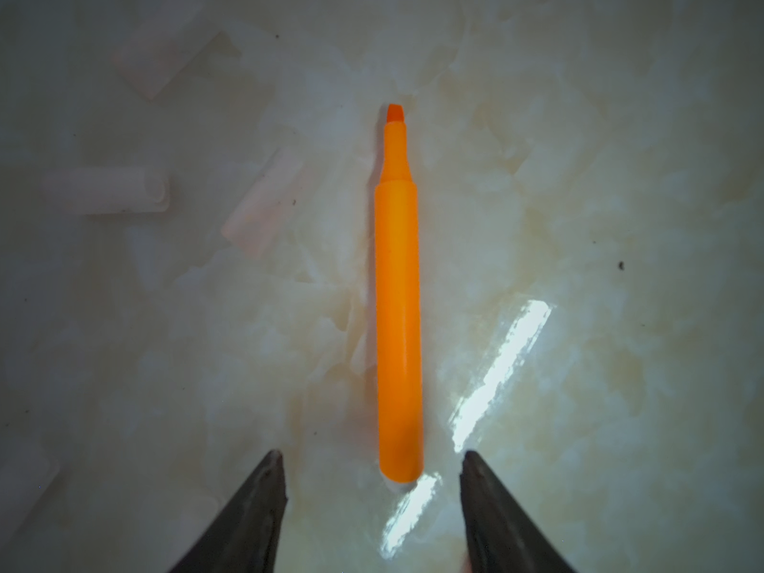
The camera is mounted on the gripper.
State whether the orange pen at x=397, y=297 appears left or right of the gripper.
right

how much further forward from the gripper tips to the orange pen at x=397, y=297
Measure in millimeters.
34 millimeters

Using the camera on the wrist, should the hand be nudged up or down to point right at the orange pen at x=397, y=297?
up

